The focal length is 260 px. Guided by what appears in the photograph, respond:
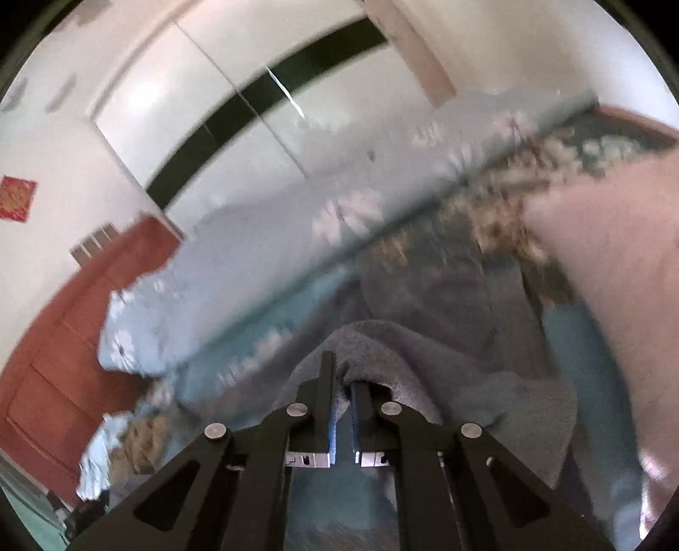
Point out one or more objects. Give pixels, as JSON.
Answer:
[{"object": "grey garment", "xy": [501, 407]}]

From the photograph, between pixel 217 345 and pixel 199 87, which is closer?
pixel 217 345

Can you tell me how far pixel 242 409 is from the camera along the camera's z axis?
38.4 centimetres

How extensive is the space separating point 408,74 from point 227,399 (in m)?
1.99

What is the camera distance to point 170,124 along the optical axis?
1.28 metres

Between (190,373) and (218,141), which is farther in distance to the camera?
(218,141)

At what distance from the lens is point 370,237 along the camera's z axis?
0.53 m

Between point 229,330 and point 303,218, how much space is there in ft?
1.27

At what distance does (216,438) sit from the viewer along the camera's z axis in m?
0.06

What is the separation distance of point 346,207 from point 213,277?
649mm

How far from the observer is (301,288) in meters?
0.57

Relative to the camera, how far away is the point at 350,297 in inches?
16.10

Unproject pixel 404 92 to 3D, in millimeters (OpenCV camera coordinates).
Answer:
(447, -1344, 1343)

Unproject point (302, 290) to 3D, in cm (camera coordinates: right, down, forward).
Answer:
(-7.8, 0.0, 56.0)

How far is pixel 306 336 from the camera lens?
403 mm

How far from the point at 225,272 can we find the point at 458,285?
0.82 metres

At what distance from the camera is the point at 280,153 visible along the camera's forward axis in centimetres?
154.9
